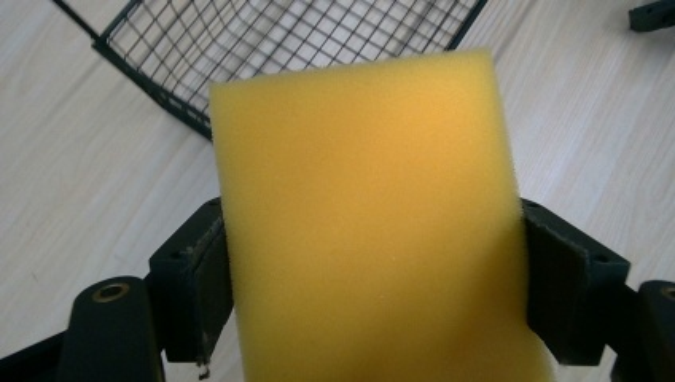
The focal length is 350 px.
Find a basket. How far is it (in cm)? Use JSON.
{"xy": [182, 43], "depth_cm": 24.9}
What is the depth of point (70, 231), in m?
0.224
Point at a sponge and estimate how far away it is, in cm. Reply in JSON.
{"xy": [371, 204], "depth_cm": 7.6}
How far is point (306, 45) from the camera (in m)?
0.252
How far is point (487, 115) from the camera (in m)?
0.079
